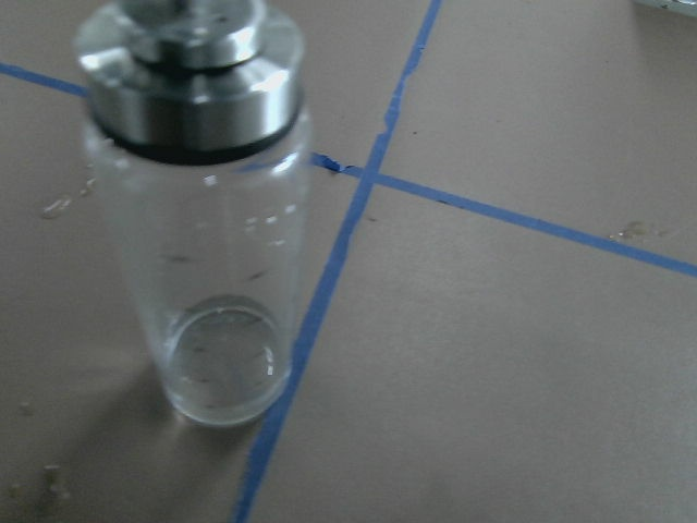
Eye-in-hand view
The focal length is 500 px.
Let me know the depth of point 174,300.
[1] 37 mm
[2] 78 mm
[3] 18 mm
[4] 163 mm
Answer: [4] 163 mm
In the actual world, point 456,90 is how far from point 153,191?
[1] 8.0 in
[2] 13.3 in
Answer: [2] 13.3 in
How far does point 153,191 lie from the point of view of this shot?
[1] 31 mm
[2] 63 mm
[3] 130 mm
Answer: [3] 130 mm
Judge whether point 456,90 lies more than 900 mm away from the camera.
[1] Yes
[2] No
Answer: [2] No
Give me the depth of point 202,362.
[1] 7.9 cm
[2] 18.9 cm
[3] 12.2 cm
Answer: [2] 18.9 cm
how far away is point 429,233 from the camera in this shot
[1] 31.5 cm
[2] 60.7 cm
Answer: [1] 31.5 cm
